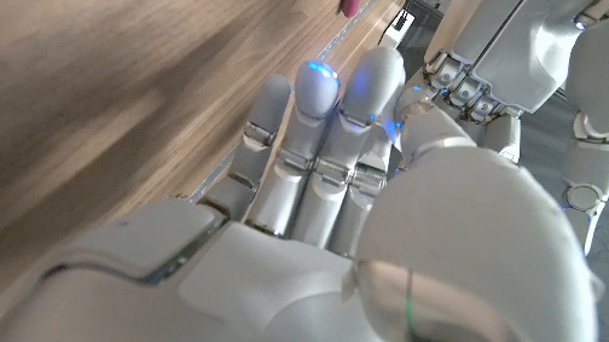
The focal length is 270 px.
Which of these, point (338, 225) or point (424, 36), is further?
point (424, 36)

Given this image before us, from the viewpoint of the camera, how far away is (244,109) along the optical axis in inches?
9.12

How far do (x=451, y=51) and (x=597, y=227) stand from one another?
0.832 m

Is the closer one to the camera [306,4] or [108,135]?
[108,135]

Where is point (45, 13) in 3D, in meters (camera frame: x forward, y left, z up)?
(0.085, 0.074, 0.041)

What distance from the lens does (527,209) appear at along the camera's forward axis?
5.2 cm

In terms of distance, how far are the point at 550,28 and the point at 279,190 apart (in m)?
0.189

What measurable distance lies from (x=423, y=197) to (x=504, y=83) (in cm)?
17.2

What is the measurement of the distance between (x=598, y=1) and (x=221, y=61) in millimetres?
219

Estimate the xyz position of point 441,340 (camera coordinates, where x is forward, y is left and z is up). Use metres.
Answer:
(0.050, -0.027, -0.031)

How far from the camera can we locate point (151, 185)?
0.578 ft

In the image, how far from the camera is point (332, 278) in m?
0.066

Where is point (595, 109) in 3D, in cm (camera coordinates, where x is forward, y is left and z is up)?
(13.4, -15.9, 3.1)

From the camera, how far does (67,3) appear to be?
8.7 cm

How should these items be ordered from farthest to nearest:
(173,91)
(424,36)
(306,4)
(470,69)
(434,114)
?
(424,36), (306,4), (470,69), (173,91), (434,114)

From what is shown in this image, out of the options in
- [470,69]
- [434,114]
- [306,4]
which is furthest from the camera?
[306,4]

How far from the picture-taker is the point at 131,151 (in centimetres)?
14.5

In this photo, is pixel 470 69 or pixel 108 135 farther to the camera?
pixel 470 69

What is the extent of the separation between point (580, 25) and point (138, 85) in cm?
24.3

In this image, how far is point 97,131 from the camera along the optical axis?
12.1 centimetres

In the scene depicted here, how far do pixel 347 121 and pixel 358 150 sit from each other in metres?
0.013

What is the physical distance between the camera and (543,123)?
0.736 meters

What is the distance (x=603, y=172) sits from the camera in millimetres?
133
